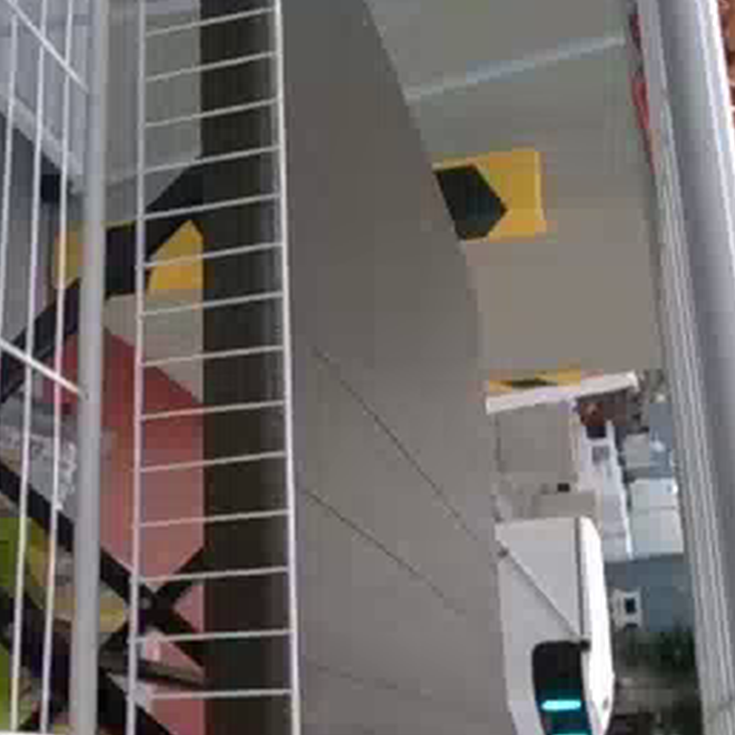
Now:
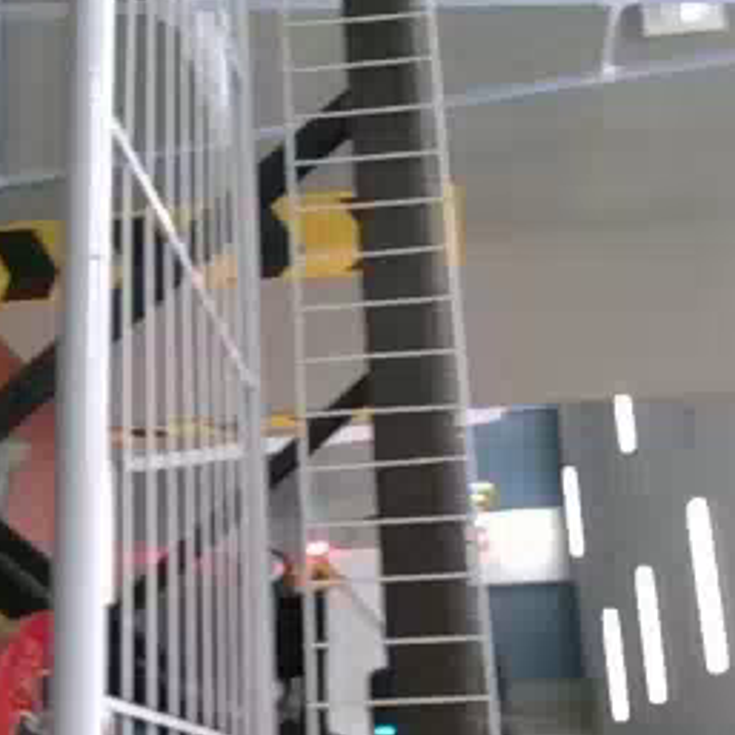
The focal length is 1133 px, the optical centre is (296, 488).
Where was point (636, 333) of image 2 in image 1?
out of view
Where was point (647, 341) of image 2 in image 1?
out of view
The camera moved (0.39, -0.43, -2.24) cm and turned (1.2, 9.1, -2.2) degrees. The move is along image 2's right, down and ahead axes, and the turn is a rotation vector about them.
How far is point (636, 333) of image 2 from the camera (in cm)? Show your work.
Match in image 1: out of view, so can't triangulate
Depth ~ 201.2 cm
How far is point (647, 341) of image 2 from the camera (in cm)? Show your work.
Match in image 1: out of view, so can't triangulate
Depth ~ 205.1 cm
